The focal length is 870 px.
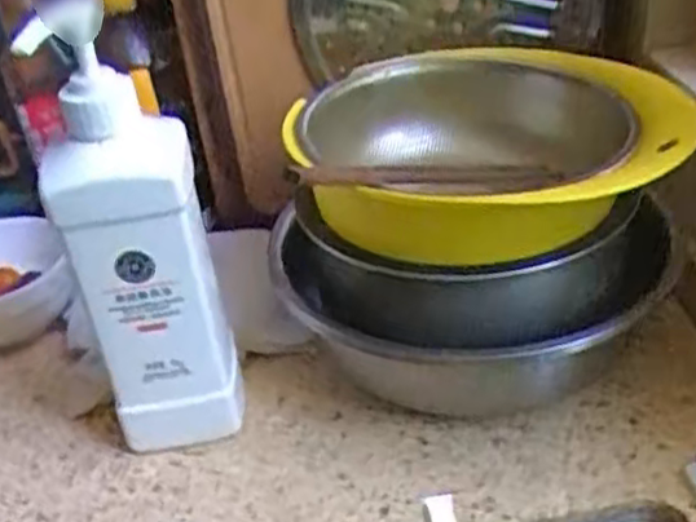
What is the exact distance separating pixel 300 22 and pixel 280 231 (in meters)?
0.195

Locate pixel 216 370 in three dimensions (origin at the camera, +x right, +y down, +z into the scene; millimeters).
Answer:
(-85, 71, 570)

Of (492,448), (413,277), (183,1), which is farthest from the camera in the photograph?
(183,1)

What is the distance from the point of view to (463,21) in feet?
2.169

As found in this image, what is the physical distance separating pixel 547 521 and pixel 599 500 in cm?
3.5

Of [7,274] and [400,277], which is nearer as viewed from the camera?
[400,277]

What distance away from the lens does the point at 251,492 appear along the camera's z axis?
0.555 meters

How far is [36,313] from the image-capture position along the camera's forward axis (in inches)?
26.12

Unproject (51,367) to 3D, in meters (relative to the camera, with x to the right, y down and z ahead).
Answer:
(-0.225, 0.081, 0.672)

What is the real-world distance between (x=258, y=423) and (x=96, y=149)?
224mm

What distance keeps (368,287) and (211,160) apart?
0.834ft

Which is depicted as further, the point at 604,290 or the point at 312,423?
the point at 312,423

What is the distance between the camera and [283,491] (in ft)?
1.821

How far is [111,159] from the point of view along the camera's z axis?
18.84 inches

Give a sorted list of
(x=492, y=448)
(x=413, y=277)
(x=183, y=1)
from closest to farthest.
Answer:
1. (x=413, y=277)
2. (x=492, y=448)
3. (x=183, y=1)

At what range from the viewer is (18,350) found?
68.7 centimetres

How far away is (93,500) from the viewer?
1.845ft

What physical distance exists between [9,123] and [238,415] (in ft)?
1.211

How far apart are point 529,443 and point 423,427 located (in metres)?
0.072

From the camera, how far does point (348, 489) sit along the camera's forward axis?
55.6 centimetres

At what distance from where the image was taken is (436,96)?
0.624 m

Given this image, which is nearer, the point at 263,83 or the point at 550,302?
the point at 550,302

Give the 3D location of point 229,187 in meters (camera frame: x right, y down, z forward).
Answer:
(-0.099, -0.061, 0.744)
